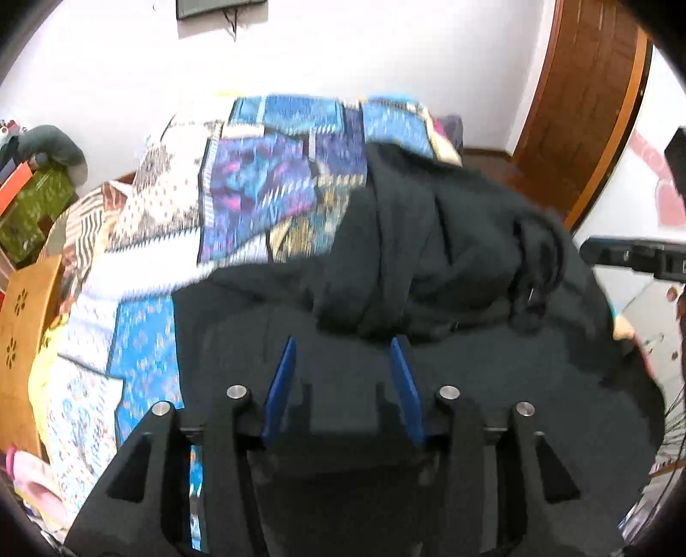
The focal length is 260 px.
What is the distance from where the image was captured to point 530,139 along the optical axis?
1488mm

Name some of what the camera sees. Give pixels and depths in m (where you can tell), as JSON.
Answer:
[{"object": "wooden door", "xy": [591, 98]}, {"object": "wooden stool", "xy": [25, 309]}, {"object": "large black hooded garment", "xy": [429, 265], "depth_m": 0.171}]

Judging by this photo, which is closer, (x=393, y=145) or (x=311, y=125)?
(x=393, y=145)

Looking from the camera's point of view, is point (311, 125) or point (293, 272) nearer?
point (293, 272)

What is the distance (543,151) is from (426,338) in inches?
84.76

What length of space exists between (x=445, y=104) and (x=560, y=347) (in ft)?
5.64

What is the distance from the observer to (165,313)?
0.941ft

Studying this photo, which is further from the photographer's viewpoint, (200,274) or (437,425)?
(200,274)

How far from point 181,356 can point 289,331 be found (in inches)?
5.07

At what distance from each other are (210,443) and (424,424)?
59 millimetres

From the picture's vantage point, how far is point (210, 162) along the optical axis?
387 millimetres

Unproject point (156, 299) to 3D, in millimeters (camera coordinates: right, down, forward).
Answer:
(-259, 32, 296)

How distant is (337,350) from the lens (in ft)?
0.68

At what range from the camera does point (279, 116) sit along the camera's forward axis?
1.640 ft

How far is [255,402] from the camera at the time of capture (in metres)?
0.07

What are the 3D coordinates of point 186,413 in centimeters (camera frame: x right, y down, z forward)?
(-5.1, 4.5, 6.6)

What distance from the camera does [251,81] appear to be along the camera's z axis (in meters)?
0.95

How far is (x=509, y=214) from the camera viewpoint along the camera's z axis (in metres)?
0.17
